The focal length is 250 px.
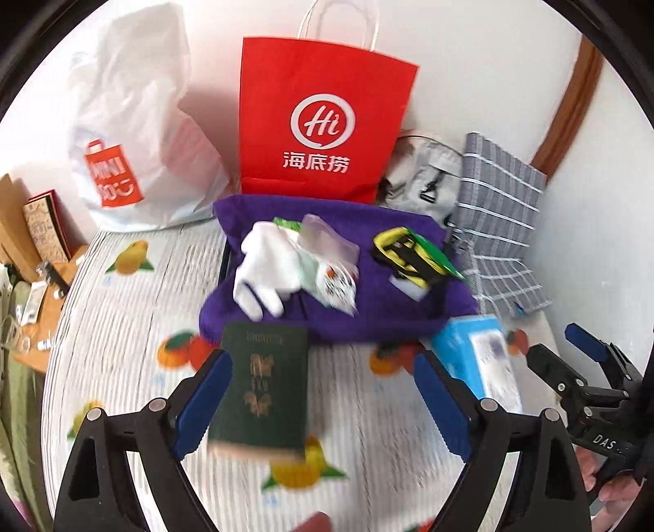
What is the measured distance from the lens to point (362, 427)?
9.17 inches

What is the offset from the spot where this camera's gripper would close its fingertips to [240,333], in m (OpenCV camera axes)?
(-0.070, 0.007, 0.075)

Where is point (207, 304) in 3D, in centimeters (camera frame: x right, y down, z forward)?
(-11.9, 2.1, 23.9)

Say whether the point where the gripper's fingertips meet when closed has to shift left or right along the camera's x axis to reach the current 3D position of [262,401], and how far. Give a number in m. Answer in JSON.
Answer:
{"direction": "left", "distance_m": 0.047}

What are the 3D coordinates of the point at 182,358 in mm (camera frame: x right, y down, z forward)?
(-154, 81, 236)

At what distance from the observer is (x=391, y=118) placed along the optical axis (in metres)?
0.28

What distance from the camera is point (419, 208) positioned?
0.41m

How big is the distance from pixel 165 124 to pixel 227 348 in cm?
24.3

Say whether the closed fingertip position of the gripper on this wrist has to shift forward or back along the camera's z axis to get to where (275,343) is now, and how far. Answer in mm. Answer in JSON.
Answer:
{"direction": "forward", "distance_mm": 76}

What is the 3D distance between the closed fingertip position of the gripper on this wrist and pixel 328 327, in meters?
0.12

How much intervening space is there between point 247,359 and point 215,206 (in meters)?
0.22

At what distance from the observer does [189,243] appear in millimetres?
323

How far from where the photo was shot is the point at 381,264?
347mm

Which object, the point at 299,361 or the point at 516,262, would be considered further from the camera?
the point at 516,262

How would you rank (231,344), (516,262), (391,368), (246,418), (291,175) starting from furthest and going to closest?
(516,262) > (291,175) > (391,368) > (231,344) > (246,418)

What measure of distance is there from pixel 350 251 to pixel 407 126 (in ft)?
0.98

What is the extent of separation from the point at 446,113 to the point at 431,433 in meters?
0.55

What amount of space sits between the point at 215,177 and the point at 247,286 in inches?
8.07

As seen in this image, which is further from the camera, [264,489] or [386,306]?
[386,306]

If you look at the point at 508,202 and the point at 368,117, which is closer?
the point at 368,117

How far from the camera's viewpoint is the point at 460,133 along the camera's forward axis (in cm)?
41.1

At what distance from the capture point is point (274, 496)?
0.573 ft

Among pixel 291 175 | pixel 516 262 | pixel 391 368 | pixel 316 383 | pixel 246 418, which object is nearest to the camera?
pixel 246 418

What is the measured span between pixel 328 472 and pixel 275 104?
1.398 feet

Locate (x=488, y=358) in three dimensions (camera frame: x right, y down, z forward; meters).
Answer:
(0.193, 0.086, 0.238)

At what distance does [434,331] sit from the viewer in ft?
0.94

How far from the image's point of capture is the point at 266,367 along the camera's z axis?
19.3cm
